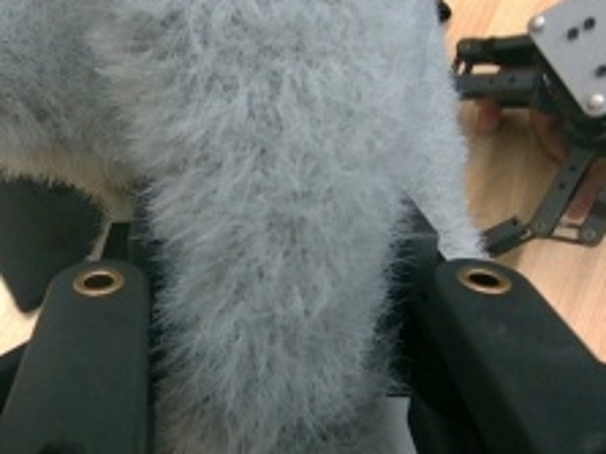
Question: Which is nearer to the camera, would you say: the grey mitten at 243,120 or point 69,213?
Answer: grey mitten at 243,120

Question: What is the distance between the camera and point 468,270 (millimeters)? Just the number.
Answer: 83

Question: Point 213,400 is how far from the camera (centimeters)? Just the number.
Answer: 7.5

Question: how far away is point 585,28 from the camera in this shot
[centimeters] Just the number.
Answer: 27.2

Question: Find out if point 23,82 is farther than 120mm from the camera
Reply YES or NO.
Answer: NO

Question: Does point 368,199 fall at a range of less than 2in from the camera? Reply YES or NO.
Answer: NO

